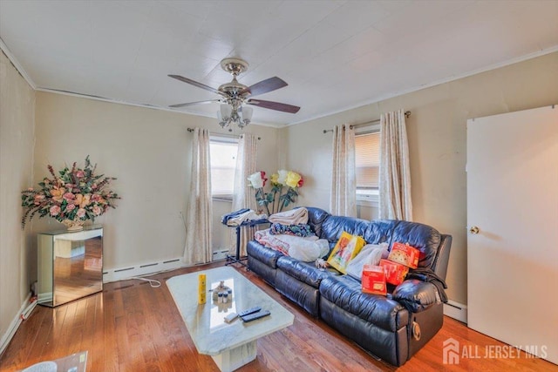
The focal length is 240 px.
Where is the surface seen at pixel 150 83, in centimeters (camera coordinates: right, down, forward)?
(-143, -114, 272)

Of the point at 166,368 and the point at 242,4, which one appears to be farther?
the point at 166,368

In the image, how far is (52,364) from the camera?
1842mm

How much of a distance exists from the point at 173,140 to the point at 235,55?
213 centimetres

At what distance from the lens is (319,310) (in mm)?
2398

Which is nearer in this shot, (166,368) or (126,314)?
(166,368)

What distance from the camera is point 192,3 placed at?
146 cm

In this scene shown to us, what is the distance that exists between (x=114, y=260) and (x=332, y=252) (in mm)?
2917

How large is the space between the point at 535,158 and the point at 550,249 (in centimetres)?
73

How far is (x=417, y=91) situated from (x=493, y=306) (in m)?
2.25

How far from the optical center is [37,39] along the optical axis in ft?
6.12

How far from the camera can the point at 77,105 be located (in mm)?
3084

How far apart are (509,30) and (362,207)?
2.24 meters

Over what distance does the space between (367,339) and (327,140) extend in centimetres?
281

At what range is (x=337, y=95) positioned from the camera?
3084mm

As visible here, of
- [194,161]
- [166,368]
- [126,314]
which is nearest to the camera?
[166,368]

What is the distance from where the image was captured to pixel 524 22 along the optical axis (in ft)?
5.36

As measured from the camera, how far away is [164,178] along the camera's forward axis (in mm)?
3688

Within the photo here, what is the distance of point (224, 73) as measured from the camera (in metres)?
2.43

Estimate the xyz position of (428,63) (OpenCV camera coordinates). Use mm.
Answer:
(1357, -1116, 2221)

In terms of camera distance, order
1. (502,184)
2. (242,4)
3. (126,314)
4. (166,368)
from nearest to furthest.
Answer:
(242,4), (166,368), (502,184), (126,314)

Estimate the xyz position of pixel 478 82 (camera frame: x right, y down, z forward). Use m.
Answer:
(1.92, -1.00, 2.36)

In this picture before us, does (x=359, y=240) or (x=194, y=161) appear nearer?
(x=359, y=240)
